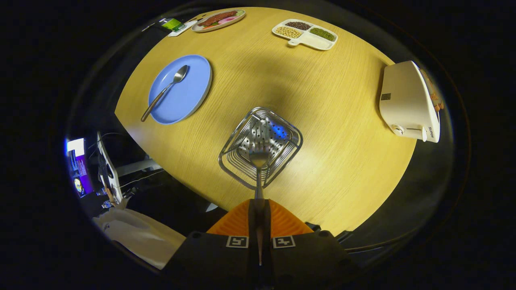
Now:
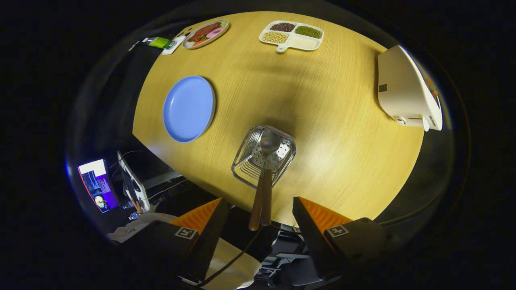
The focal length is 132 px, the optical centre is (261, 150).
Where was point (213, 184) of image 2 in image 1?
[190, 176]
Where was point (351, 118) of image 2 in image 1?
[351, 121]
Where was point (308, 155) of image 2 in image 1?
[303, 153]
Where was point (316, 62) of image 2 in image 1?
[324, 61]
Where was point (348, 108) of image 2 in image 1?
[349, 111]
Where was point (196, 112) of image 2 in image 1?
[186, 92]
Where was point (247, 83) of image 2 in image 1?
[250, 69]
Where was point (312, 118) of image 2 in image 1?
[312, 114]
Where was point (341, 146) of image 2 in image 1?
[338, 148]
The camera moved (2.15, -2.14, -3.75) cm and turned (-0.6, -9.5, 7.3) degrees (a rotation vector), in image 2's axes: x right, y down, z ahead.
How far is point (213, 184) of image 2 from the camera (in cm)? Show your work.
Match in image 1: (190, 176)
Lens distortion: too large to triangulate
Depth ≈ 36.1 cm
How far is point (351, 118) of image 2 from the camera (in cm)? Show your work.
Match in image 1: (351, 121)
Lens distortion: too large to triangulate
Depth ≈ 23.4 cm
